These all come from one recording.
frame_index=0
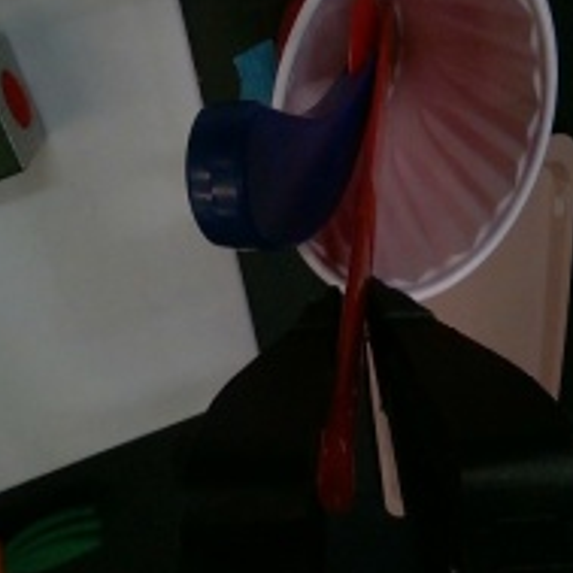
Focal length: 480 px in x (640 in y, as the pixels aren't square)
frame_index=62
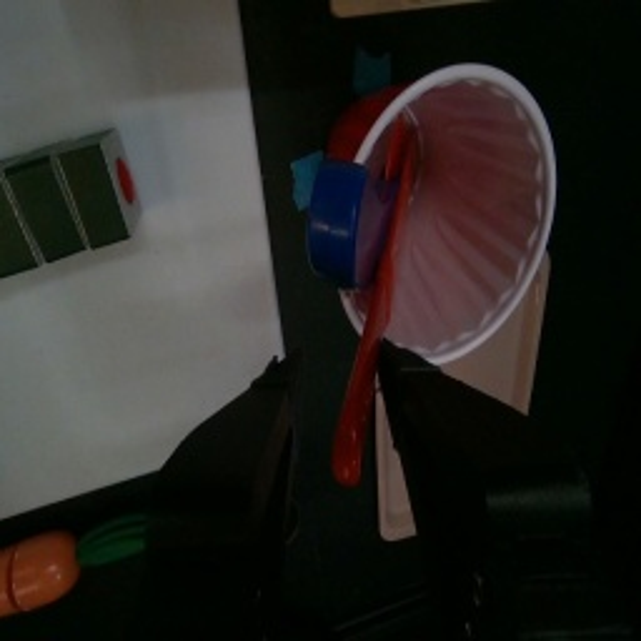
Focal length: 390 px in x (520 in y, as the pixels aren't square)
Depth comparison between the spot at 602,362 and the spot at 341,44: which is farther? The spot at 602,362.
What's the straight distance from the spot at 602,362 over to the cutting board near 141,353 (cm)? ~43.3 centimeters.
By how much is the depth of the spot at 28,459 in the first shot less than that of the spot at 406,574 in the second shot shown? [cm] 12.5 centimeters.
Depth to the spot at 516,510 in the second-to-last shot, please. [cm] ~6.9 centimeters.
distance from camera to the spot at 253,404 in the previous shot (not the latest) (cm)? ~8.5 centimeters.
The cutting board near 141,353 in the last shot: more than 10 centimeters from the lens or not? Yes.
